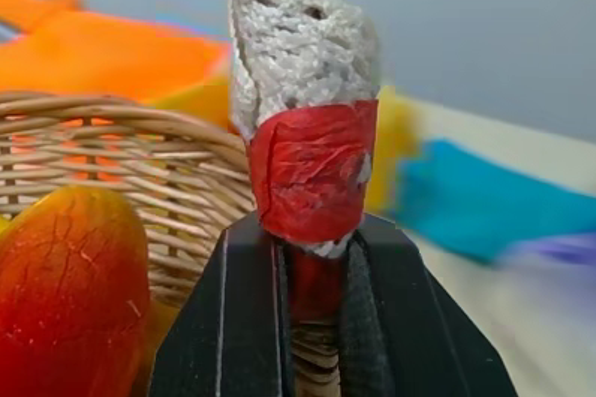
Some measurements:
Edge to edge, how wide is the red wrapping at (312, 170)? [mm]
15 millimeters
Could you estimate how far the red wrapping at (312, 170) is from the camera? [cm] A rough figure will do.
7 centimeters
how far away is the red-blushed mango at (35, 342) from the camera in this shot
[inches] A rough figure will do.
5 inches
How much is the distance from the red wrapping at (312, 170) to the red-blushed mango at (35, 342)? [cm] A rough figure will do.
8 centimeters
